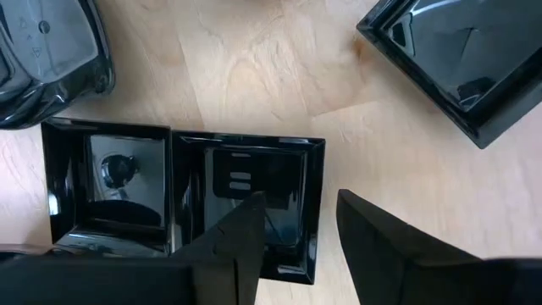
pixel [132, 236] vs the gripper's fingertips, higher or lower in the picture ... lower
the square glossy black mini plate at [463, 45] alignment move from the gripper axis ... 2 inches to the right, then 2 inches up
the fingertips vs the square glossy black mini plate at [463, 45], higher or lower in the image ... lower
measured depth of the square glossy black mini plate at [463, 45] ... 4 inches
